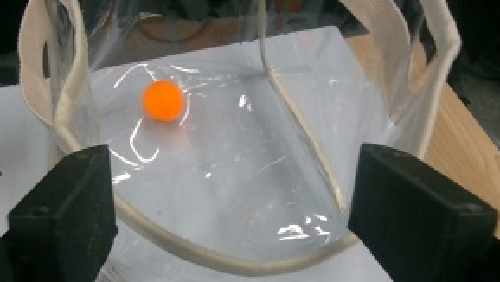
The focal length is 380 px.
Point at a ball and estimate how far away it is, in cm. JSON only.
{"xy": [163, 101], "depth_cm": 36.8}
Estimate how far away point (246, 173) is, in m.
0.362
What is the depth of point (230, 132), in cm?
38.6
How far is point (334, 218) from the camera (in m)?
0.339
